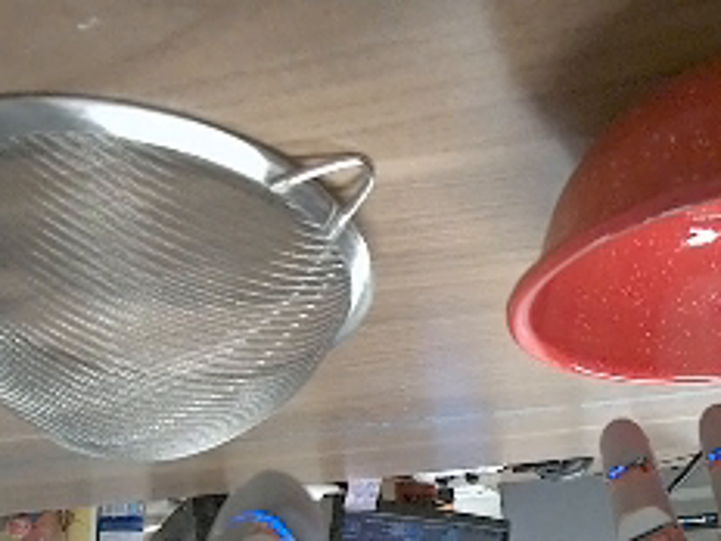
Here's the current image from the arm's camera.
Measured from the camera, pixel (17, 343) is 244 mm away.
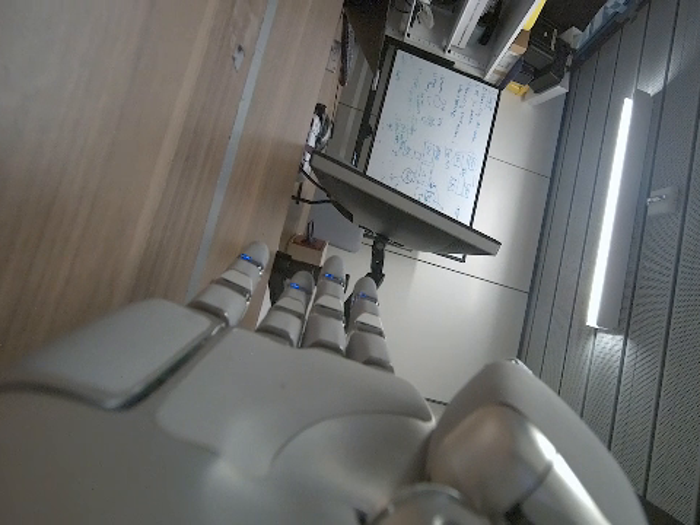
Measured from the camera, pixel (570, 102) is 2354 mm away.
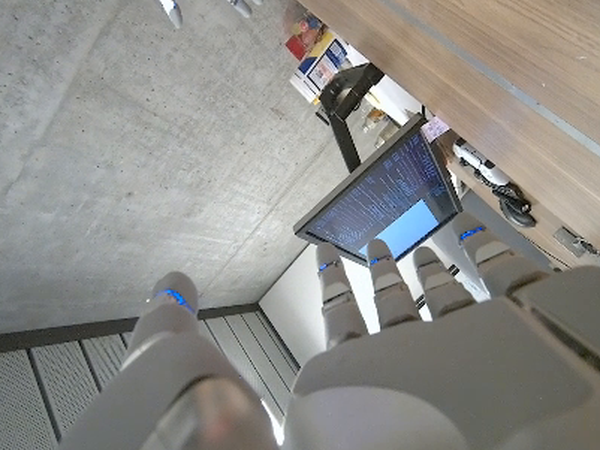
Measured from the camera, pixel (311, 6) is 777 mm away.
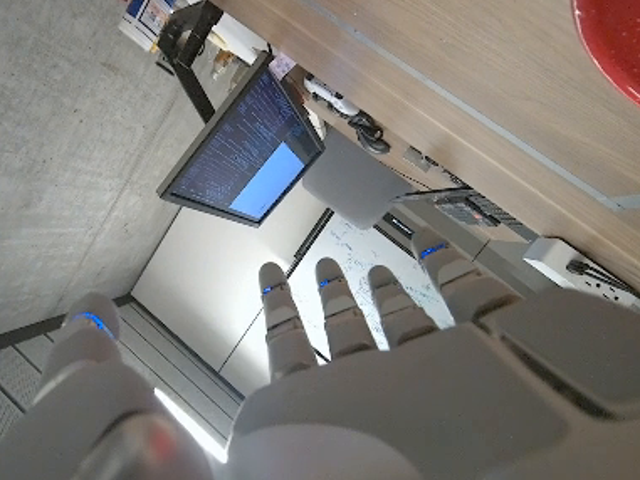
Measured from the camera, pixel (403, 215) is 2246 mm away.
